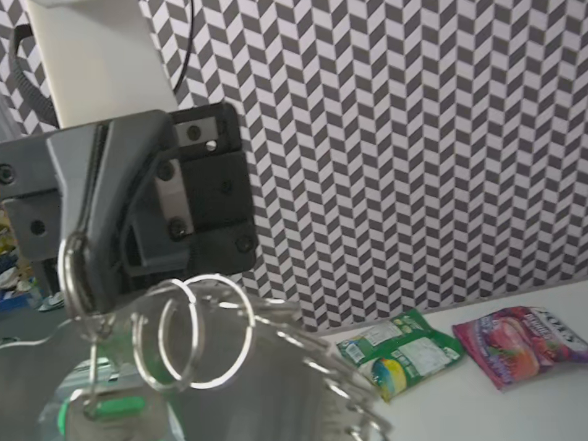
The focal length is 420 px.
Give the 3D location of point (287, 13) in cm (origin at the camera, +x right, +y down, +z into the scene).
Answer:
(-1.1, -25.2, 55.8)

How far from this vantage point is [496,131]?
2.263ft

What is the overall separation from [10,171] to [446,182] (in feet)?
2.19

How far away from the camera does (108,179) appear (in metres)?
0.11

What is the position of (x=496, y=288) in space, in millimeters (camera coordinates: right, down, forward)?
(355, 116, 833)

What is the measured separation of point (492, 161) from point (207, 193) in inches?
25.19

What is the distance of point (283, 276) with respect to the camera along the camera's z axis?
2.437 ft

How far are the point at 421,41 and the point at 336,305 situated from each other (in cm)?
42.4

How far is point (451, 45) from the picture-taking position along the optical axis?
61.9 cm

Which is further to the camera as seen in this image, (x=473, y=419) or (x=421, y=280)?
(x=421, y=280)

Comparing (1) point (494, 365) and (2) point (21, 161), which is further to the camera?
(1) point (494, 365)

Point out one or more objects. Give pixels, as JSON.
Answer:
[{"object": "key", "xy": [106, 419]}]

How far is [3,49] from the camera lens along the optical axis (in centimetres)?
50.1

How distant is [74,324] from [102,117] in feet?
0.32

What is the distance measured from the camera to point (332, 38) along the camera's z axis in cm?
58.4

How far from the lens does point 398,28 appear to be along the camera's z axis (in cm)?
59.5

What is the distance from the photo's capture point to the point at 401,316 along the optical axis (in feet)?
2.54

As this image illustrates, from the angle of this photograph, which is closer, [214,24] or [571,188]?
[214,24]
